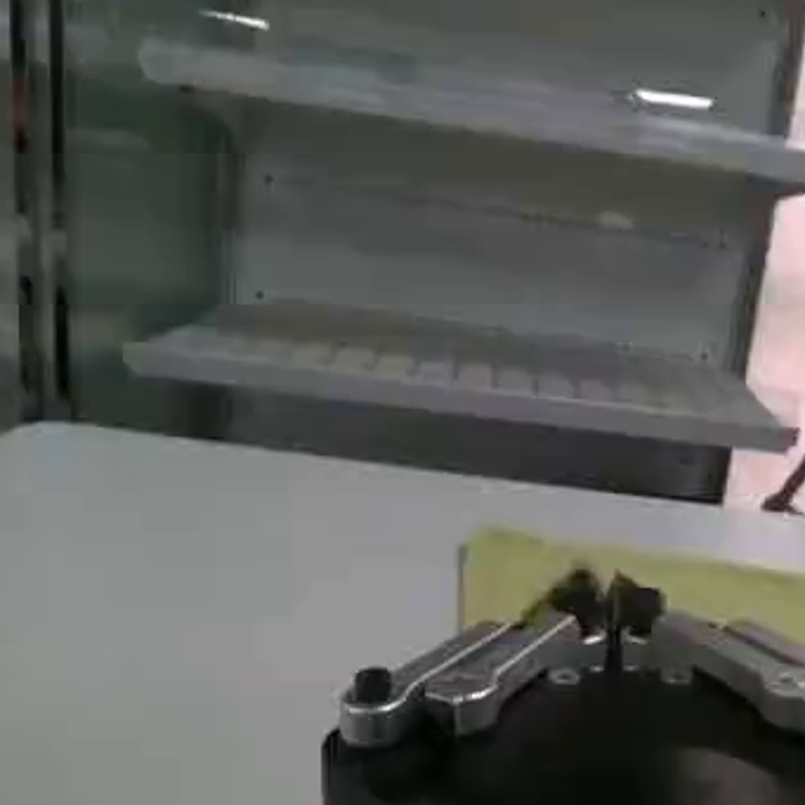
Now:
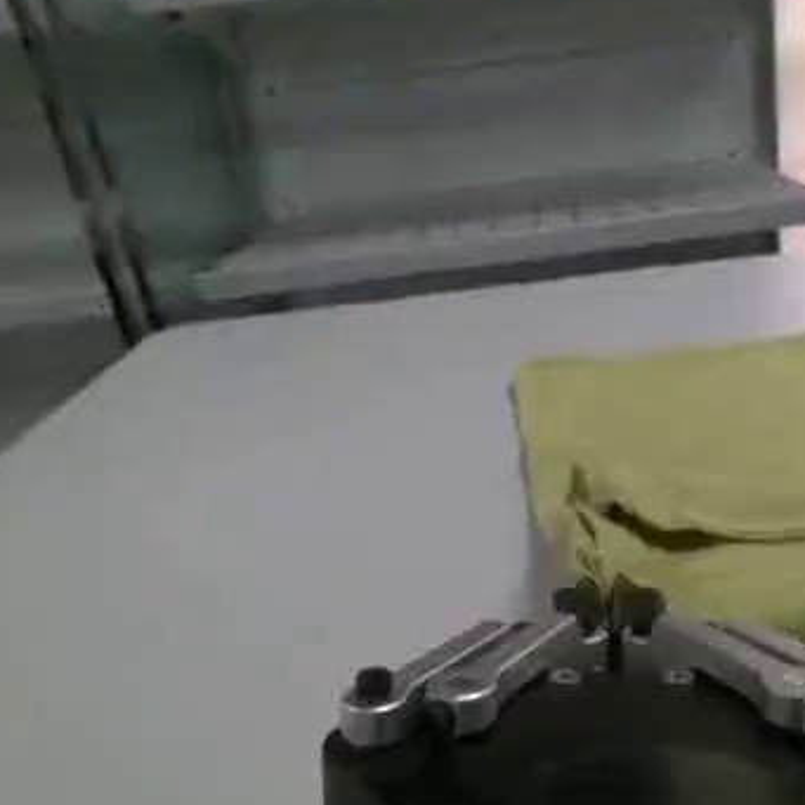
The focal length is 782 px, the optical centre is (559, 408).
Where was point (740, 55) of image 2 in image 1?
[731, 267]
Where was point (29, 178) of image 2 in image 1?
out of view
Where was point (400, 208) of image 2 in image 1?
[364, 325]
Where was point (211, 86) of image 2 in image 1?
[209, 159]
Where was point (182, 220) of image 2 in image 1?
[131, 283]
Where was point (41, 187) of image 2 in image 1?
[3, 206]
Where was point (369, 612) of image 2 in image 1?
out of view
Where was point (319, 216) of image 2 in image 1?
[281, 310]
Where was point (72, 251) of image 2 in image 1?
[10, 278]
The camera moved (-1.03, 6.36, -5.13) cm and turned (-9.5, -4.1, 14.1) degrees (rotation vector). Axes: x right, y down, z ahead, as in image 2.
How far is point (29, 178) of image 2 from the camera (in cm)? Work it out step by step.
In image 1: out of view, so can't triangulate
Depth by eye ≈ 135.4 cm
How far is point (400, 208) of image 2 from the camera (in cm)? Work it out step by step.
In image 1: (364, 325)
Lens distortion: small
With the camera's turn undone = (364, 325) rotated by (9.5, 4.1, -14.1) degrees = (387, 239)
Disparity in y = 239 − 208 = 31 px
Pixels from centre = 239 − 408 = -169 px
Depth = (focal length × move down − pixels from centre × move ahead) ÷ disparity = (782 × 6.36 − (-169) × (-5.13)) ÷ 31 = (4973.52 − 866.97) ÷ 31 = 4106.55 ÷ 31 = 132.5 cm
